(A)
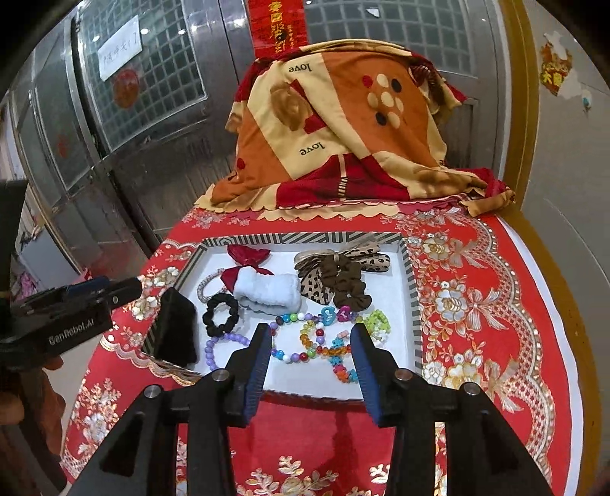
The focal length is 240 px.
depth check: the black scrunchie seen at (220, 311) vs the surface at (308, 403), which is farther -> black scrunchie seen at (220, 311)
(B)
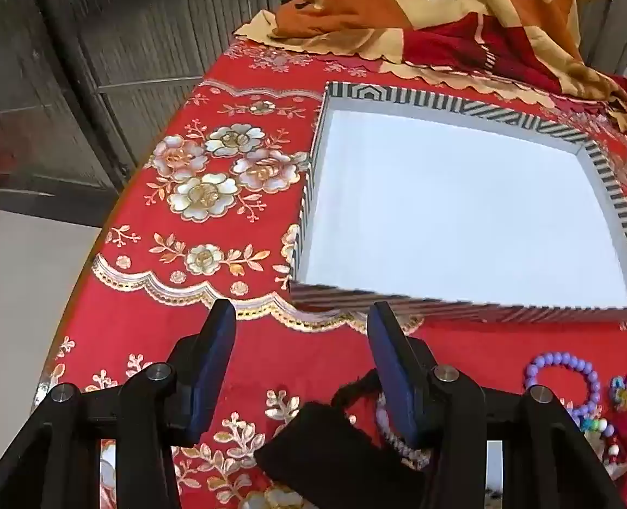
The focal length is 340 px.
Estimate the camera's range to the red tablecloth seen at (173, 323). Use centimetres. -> 22.2
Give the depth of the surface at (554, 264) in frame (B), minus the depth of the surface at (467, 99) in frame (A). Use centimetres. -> -18.0
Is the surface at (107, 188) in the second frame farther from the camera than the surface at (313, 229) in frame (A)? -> yes
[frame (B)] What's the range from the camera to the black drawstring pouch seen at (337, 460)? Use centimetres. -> 15.4
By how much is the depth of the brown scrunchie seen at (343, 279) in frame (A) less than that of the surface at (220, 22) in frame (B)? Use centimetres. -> 36.1
